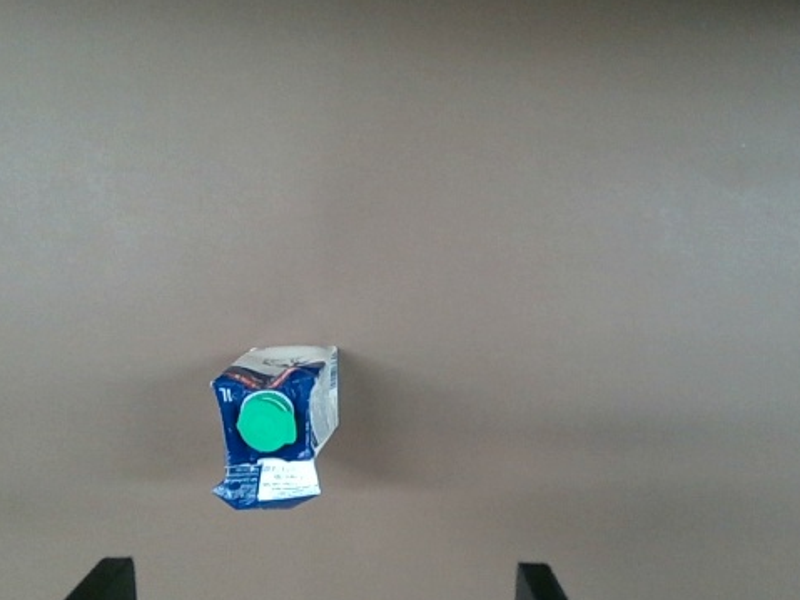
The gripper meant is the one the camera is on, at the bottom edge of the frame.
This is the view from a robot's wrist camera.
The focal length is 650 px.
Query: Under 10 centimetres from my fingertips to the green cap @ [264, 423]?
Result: No
